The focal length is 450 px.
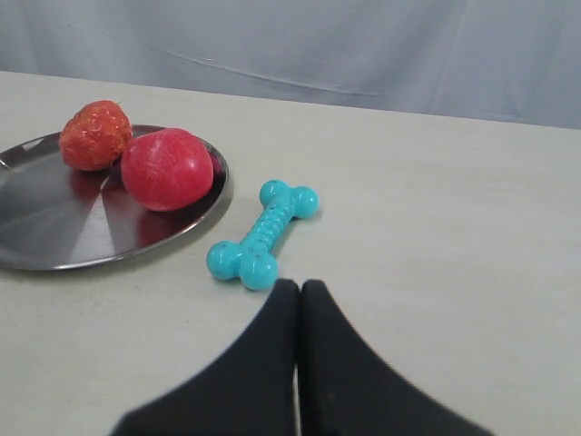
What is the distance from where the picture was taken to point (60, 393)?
289mm

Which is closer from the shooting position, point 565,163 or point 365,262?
point 365,262

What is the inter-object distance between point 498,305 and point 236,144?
35.2cm

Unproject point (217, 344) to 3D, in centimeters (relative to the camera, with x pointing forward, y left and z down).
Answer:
(32.3, 5.2, 10.4)

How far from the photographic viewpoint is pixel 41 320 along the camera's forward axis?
0.34m

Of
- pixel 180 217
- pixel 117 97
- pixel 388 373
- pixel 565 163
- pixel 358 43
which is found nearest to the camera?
pixel 388 373

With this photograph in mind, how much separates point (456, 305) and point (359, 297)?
0.254 ft

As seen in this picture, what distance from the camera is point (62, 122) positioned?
61.4cm

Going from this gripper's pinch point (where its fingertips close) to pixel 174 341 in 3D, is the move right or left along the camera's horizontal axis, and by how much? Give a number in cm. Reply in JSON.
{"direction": "left", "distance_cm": 8.4}

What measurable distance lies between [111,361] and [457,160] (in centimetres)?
44.4

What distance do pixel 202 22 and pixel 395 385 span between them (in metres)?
1.08

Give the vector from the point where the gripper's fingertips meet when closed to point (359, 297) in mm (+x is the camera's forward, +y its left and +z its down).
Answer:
(244, -56, 46)

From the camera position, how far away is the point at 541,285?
0.38m

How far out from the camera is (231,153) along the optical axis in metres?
0.56

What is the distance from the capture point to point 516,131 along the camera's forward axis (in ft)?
2.07

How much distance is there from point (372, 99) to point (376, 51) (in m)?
0.11

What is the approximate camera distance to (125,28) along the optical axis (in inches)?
42.20

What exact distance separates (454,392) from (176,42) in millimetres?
998

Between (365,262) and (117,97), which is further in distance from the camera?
(117,97)

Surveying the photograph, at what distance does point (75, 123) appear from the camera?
47.5 cm

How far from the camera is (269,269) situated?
0.36 metres

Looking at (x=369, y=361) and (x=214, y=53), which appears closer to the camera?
(x=369, y=361)

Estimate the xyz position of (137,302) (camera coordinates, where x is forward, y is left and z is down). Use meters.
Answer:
(0.353, 0.119, 0.081)

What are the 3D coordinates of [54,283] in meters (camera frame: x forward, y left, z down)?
(0.366, 0.191, 0.069)

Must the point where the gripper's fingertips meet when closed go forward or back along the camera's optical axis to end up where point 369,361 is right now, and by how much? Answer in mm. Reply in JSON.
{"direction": "back", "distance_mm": 42}

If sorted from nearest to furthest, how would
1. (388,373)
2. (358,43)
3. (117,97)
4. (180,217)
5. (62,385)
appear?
(388,373)
(62,385)
(180,217)
(117,97)
(358,43)

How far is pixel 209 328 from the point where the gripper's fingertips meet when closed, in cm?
23.1
